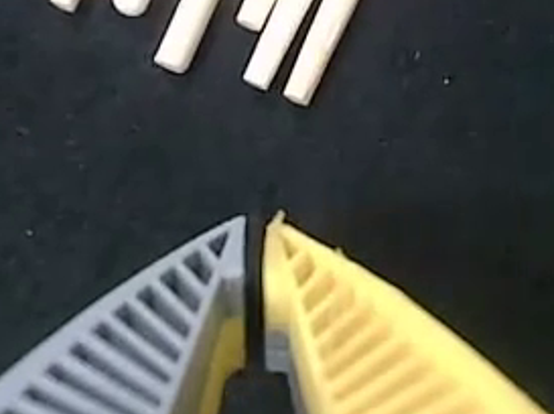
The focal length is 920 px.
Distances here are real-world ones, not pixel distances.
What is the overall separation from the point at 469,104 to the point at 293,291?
5.2 cm

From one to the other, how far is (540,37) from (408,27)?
0.073 ft

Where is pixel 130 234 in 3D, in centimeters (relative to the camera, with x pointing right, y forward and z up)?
(-2.4, 15.5, -0.4)

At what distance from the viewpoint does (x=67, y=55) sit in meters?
0.159

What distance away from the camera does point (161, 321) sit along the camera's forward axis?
0.111 m

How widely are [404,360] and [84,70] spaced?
8.2 cm

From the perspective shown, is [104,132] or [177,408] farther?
[104,132]

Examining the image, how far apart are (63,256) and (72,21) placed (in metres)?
0.041

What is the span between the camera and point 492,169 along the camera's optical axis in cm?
15.1

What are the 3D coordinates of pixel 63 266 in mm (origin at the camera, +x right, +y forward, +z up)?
(-35, 155, -10)

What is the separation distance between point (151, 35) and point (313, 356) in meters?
0.073

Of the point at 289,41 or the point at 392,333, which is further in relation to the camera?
the point at 289,41

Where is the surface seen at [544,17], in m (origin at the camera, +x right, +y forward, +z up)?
(0.045, 0.153, 0.032)

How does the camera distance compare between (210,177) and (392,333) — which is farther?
(210,177)

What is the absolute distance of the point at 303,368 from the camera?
0.110 m

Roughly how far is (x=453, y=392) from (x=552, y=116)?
68 millimetres

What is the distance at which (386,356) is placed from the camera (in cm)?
10.6

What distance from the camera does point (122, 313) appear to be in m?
0.113

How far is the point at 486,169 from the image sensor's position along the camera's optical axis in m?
0.151

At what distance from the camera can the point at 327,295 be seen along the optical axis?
119 millimetres

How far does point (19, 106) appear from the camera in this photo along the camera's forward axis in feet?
0.521
